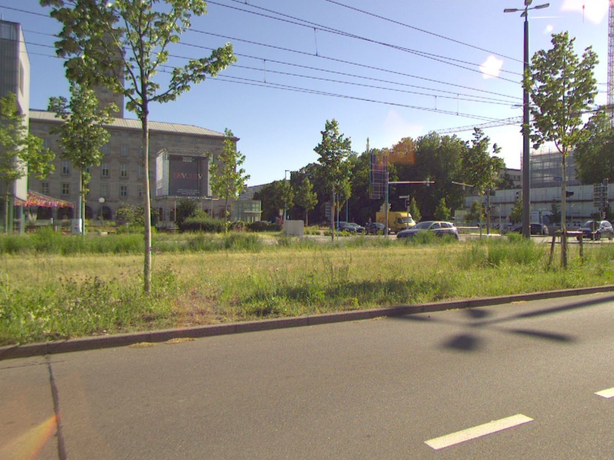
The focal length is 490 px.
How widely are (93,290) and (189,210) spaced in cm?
4831

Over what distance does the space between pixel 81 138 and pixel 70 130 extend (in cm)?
46

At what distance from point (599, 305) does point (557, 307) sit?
0.81 metres

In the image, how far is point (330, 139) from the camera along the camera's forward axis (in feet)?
70.5

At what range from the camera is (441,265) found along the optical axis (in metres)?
11.2

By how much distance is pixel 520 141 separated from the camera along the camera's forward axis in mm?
30179

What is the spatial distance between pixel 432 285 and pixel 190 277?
426 centimetres

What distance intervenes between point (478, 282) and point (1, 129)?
2841cm

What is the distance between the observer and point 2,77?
31.5 meters

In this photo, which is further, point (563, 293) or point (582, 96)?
point (582, 96)

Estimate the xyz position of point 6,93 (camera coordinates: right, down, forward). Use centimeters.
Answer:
(-1920, -843, 3167)

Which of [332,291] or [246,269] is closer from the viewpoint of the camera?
[332,291]

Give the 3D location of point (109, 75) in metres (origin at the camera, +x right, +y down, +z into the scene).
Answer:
(-2.78, -2.10, 6.94)

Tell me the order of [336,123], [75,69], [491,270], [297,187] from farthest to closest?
[297,187] → [336,123] → [491,270] → [75,69]

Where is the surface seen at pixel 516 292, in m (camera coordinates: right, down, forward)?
(3.68, 1.05, 8.56)

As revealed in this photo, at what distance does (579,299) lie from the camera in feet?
28.1

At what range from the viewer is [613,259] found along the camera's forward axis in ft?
39.0

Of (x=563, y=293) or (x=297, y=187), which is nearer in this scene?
(x=563, y=293)

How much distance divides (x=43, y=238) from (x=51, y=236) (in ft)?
0.67

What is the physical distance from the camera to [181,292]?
753 centimetres

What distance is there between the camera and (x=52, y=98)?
16.2 meters

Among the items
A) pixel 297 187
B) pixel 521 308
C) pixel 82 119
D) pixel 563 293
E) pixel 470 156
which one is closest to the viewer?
pixel 521 308

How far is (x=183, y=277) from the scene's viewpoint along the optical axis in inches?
371
